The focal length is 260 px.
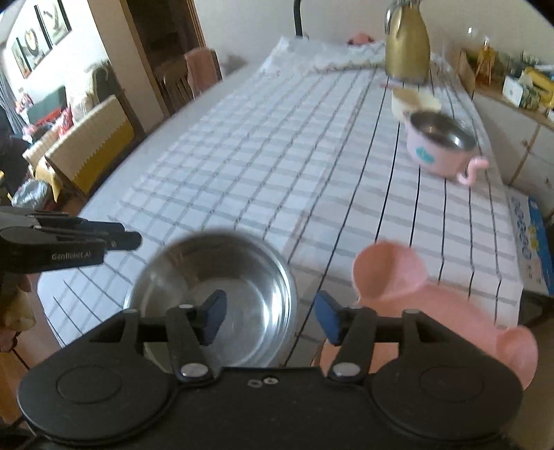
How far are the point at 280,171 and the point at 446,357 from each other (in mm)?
395

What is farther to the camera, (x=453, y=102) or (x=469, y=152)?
(x=453, y=102)

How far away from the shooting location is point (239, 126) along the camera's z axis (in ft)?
1.744

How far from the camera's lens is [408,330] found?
0.072 meters

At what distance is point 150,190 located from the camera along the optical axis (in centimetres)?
44.9

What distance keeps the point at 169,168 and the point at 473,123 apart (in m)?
0.719

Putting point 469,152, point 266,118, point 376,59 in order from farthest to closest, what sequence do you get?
point 376,59
point 266,118
point 469,152

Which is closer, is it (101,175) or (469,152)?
(469,152)

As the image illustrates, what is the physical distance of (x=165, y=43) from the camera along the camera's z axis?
245.5 centimetres

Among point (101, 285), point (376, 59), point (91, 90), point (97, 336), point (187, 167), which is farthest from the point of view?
point (91, 90)

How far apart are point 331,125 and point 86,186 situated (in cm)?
182.0

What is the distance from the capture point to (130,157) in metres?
0.546

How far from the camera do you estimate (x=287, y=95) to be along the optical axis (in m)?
0.597

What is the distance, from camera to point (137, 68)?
5.433 ft

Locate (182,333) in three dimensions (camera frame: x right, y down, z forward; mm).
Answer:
(-29, 31, 73)

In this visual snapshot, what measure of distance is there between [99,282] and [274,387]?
407mm

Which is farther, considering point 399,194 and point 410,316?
point 399,194

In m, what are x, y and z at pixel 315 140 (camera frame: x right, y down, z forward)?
(0.081, -0.181, 0.461)

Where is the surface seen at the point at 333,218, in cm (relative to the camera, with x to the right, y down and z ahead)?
(8.3, -2.4, 35.0)

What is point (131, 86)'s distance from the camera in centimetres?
168.9

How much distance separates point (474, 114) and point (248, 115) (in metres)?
0.606

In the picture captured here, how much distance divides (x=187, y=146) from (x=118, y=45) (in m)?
1.949

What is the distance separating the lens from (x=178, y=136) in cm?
55.3
